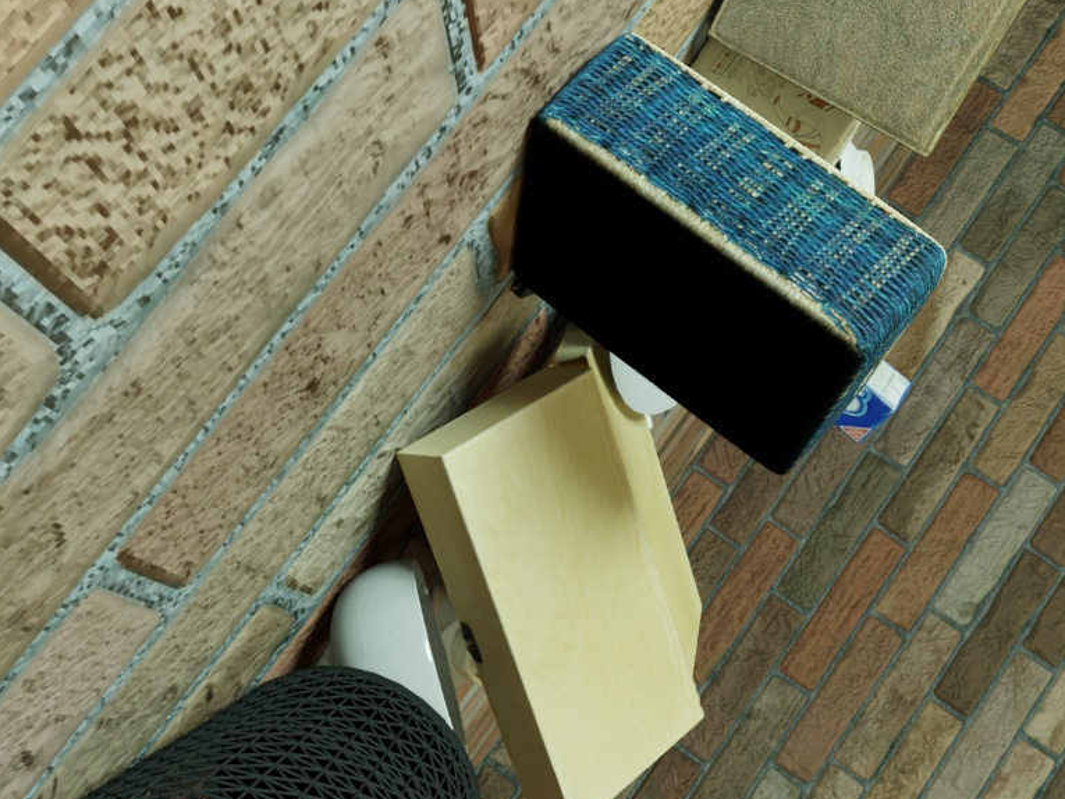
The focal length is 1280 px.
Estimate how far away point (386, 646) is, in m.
0.75
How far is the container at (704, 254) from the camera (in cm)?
62.1
